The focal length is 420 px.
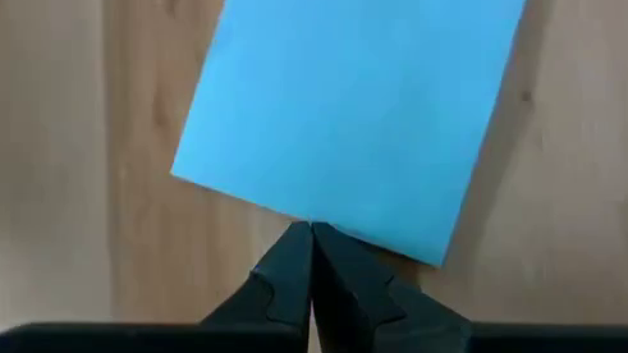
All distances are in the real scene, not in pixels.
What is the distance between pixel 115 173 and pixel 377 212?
8.1 cm

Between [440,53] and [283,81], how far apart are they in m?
0.044

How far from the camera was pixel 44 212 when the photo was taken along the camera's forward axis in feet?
0.420

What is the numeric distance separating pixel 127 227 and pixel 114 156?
0.90 inches

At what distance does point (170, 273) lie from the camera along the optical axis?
0.122 metres

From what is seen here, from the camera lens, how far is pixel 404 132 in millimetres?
115

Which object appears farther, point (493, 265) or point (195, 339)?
point (493, 265)

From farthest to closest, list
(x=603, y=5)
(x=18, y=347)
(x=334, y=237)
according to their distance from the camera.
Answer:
(x=603, y=5) → (x=334, y=237) → (x=18, y=347)

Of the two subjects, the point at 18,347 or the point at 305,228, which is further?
the point at 305,228

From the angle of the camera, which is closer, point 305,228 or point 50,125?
point 305,228

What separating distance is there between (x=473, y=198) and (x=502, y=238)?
1.2 cm

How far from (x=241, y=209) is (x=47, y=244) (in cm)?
6.6

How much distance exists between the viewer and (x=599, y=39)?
113mm

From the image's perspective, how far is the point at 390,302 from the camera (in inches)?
2.56

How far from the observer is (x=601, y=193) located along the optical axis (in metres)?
0.111

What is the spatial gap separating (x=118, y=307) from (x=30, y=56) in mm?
90

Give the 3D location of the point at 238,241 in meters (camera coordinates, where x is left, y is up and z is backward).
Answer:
(0.022, -0.019, -0.120)

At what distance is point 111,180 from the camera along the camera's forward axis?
0.126 metres

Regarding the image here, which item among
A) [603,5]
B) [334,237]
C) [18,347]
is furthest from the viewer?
[603,5]

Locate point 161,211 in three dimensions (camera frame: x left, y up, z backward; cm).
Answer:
(4.7, -1.1, -12.3)

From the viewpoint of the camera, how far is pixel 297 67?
119 millimetres

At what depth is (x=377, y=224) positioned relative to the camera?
0.373 feet

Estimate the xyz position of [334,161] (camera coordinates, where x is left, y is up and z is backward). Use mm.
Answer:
(-6, 4, -117)
